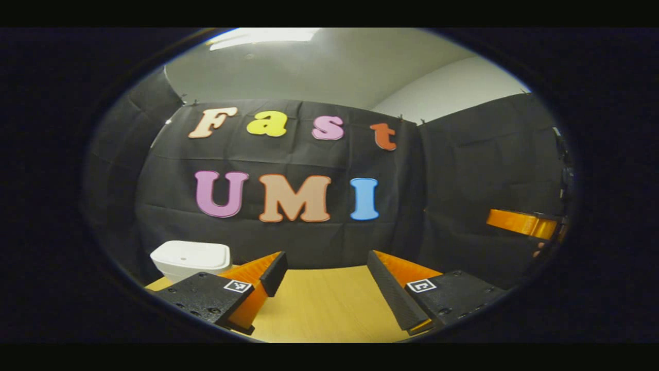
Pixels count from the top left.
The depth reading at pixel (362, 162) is 86.8 cm.
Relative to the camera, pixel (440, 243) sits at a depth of 62.2 cm.
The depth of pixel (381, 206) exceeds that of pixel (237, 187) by 13.9 cm.
